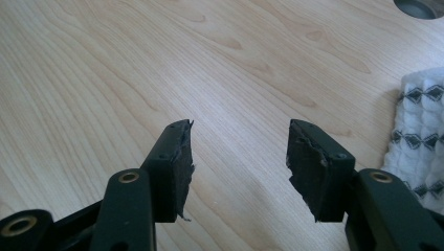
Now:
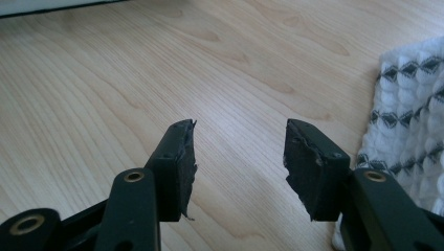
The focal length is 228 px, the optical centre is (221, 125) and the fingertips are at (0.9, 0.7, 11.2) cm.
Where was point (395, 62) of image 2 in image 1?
[419, 84]
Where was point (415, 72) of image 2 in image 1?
[440, 96]
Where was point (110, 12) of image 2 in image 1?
[131, 11]
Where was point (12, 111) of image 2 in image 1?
[25, 104]
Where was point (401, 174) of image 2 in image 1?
[427, 196]
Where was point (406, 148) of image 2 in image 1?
[432, 171]
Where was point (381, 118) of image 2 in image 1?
[404, 139]
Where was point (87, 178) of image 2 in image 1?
[102, 179]
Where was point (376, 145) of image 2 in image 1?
[399, 166]
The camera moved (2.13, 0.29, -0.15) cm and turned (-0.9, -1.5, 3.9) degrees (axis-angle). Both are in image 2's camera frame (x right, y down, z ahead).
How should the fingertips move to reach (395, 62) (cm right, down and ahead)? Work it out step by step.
Same point in image 1: (419, 84)
Lens distortion: small
Corrected for the turn = (419, 84) rotated by (0.9, 1.5, -3.9) degrees = (427, 65)
Parallax in x = 427 - 395 = 32 px
Pixels from centre = 427 - 221 = 206 px
Depth = (focal length * move right - pixels from centre * move ahead) / parallax = (228 * 2.13 - 206 * (-0.15)) / 32 = (485.64 - (-30.9)) / 32 = 516.54 / 32 = 16.1 cm
Right of the camera = (x - centre x) * depth / focal length = (395 - 221) * 16.1 / 228 = 12.3 cm
Down from the camera = (y - centre y) * depth / focal length = (62 - 125) * 16.1 / 228 = -4.4 cm
From the fingertips = (right, down, depth) - fingertips = (12.3, -4.4, 16.1) - (0.9, 0.7, 11.2) = (11.4, -5.1, 4.9) cm
If I closed now, would that point be between the fingertips? no
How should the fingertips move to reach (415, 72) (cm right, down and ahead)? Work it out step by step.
Same point in image 1: (440, 96)
Lens distortion: small
Corrected for the turn = (440, 96) rotated by (0.9, 1.5, -3.9) degrees = (450, 76)
Parallax in x = 450 - 415 = 35 px
Pixels from centre = 450 - 221 = 229 px
Depth = (focal length * move right - pixels from centre * move ahead) / parallax = (228 * 2.13 - 229 * (-0.15)) / 35 = (485.64 - (-34.35)) / 35 = 519.99 / 35 = 14.9 cm
Right of the camera = (x - centre x) * depth / focal length = (415 - 221) * 14.9 / 228 = 12.7 cm
Down from the camera = (y - centre y) * depth / focal length = (72 - 125) * 14.9 / 228 = -3.5 cm
From the fingertips = (right, down, depth) - fingertips = (12.7, -3.5, 14.9) - (0.9, 0.7, 11.2) = (11.8, -4.2, 3.7) cm
If I closed now, would that point be between the fingertips? no
